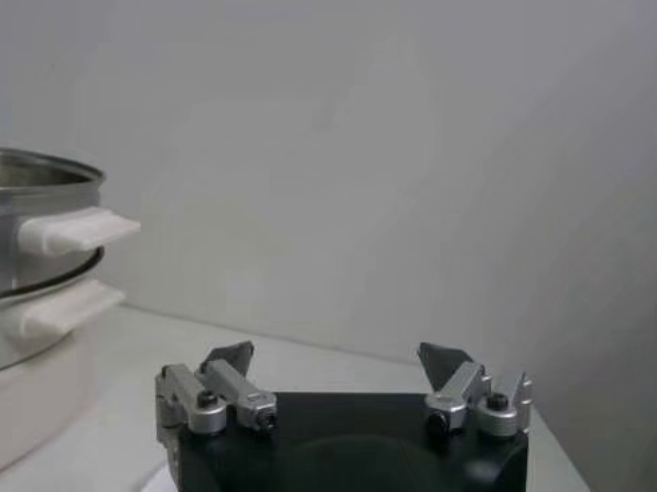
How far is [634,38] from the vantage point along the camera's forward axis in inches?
19.52

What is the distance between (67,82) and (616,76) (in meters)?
0.691

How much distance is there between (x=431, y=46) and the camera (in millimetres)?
523

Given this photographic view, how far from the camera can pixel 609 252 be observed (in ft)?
1.782

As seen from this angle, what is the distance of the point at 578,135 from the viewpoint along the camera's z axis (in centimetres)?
52.1

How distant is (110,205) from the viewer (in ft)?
2.014

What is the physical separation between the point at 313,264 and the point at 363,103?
0.711 feet

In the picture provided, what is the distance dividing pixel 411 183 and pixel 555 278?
218mm

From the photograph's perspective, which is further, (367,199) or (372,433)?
(367,199)

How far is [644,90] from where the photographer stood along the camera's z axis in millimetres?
503

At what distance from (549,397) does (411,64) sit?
47.3cm

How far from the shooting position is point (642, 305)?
0.552 metres

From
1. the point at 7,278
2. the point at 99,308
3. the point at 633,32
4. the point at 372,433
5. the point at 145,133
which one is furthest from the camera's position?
the point at 145,133

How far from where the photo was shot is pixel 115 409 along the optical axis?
16.44 inches

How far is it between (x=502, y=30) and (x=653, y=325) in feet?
1.340

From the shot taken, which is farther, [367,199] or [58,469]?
[367,199]

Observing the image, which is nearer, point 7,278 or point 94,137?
point 7,278

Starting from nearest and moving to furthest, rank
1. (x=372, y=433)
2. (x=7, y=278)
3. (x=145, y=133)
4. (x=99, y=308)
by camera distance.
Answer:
(x=372, y=433) < (x=7, y=278) < (x=99, y=308) < (x=145, y=133)

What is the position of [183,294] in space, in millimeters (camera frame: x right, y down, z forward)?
(-210, 71, 630)

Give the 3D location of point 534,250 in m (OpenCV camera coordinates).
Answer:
(0.258, 0.006, 0.554)

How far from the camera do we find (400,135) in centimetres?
54.7

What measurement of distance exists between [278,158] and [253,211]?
0.261ft

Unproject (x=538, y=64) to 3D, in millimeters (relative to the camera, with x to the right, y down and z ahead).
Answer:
(243, -210, 513)
